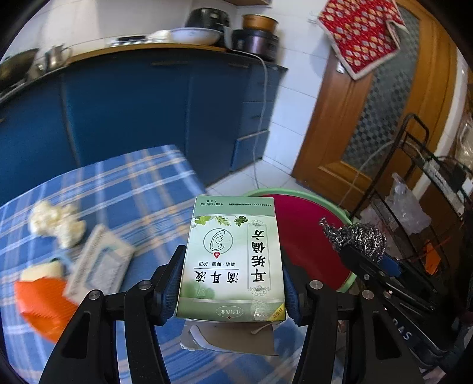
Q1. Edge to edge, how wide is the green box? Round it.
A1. ~5 cm

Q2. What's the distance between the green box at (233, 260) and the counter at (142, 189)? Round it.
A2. ~23 cm

